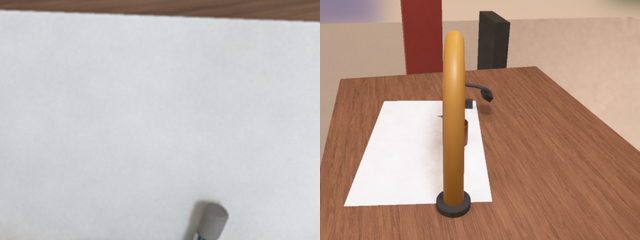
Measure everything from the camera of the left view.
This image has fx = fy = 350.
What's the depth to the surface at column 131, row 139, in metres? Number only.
0.097
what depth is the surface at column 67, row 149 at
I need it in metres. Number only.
0.098
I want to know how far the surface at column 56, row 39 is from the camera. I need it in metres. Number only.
0.081
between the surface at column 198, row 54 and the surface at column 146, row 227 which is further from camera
surface at column 146, row 227
